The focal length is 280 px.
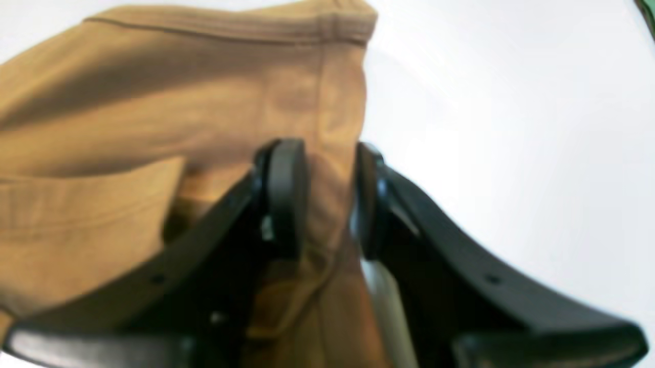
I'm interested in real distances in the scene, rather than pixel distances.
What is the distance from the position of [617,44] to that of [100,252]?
263mm

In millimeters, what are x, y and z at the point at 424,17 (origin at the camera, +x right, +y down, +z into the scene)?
(51, -88, 146)

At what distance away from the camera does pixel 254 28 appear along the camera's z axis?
120 millimetres

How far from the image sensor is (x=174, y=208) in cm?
11.2

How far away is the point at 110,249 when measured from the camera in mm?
106

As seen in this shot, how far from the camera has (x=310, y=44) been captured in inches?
4.83

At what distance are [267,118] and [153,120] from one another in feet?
0.156

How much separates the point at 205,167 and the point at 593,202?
6.77 inches

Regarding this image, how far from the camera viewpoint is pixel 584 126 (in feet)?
0.439

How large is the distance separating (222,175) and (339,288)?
65mm

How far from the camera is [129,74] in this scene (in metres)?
0.120

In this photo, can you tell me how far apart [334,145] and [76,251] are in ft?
0.354

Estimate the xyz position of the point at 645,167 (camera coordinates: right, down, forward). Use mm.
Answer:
(149, -8, 129)

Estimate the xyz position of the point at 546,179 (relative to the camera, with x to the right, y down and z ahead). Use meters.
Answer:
(0.100, -0.002, 0.128)

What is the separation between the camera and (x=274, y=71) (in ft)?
0.403

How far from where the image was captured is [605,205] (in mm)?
125

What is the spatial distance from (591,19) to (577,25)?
10 mm

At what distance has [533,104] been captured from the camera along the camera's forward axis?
0.136 m
